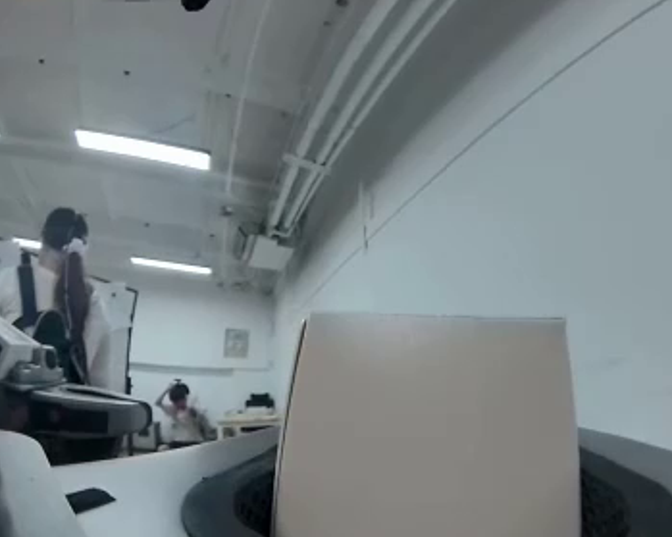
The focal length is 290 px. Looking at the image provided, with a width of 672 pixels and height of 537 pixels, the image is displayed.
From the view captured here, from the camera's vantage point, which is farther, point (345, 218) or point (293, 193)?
point (293, 193)

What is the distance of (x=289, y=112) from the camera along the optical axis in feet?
9.103

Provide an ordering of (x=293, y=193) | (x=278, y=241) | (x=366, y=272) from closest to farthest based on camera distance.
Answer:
1. (x=366, y=272)
2. (x=293, y=193)
3. (x=278, y=241)

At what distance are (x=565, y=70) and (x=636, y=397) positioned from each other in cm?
116.6

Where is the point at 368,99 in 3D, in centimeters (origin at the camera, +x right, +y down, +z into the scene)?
(15.8, -105.2, 167.8)

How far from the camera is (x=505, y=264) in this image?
3.139 feet

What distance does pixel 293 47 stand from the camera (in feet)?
7.293

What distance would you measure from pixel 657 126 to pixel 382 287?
5.394 feet

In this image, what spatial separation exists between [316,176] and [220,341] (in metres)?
4.531

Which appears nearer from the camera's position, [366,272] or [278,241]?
[366,272]

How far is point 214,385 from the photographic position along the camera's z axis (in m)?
5.482

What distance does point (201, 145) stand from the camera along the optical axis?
3215 millimetres

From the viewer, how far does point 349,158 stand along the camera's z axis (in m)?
2.937

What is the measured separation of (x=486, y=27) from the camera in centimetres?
123.5

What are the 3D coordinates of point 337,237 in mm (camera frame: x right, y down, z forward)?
(14, -303, 2898)

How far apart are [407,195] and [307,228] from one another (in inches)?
98.62

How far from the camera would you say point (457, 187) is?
1289 mm
